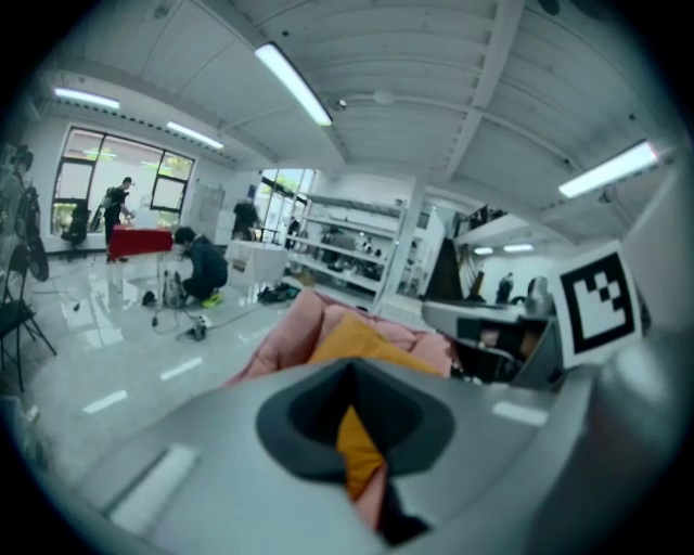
Say how far the point at (336,287) is from the point at (226,189). (Unit: metres)
4.03 meters
How far away does the point at (336,287) sit from the point where this was shot? (Unit: metres)
3.16 meters
which of the point at (274,300) and the point at (235,173) does the camera see from farther away
the point at (235,173)
Let me know the depth of the point at (390,266). (Unit: metres)
2.75 meters
